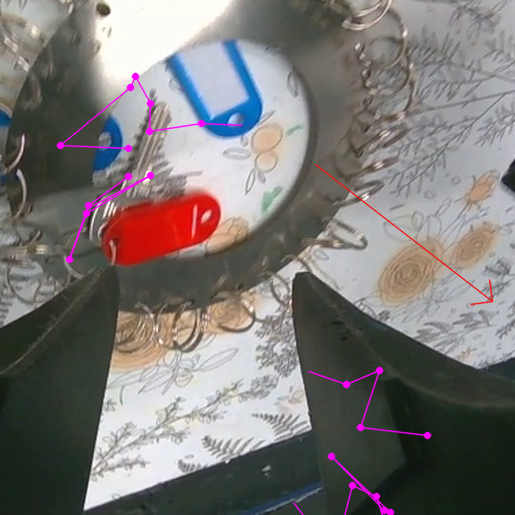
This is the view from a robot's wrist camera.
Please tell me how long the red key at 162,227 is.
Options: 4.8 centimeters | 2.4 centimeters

4.8 centimeters

